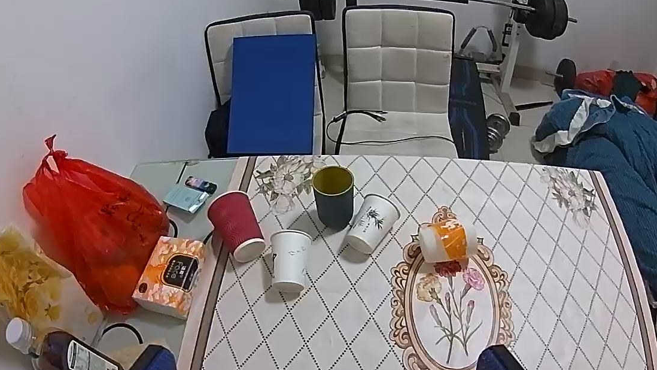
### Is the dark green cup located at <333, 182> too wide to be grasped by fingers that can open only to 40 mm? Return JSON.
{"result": true}

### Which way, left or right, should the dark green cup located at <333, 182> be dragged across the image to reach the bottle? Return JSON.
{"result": "left"}

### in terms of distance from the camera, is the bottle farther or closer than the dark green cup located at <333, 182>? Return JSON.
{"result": "closer"}

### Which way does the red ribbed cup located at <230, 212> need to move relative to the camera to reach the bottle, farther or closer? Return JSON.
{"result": "closer"}

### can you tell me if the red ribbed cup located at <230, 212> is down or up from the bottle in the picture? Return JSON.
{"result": "up"}

